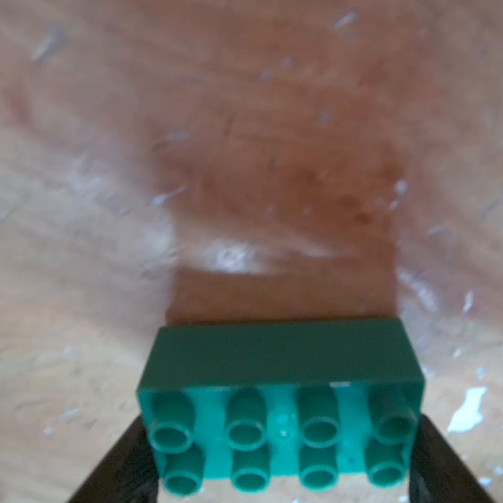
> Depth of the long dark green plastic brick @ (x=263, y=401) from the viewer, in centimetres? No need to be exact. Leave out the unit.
8
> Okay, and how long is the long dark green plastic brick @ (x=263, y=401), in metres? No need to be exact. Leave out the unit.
0.06
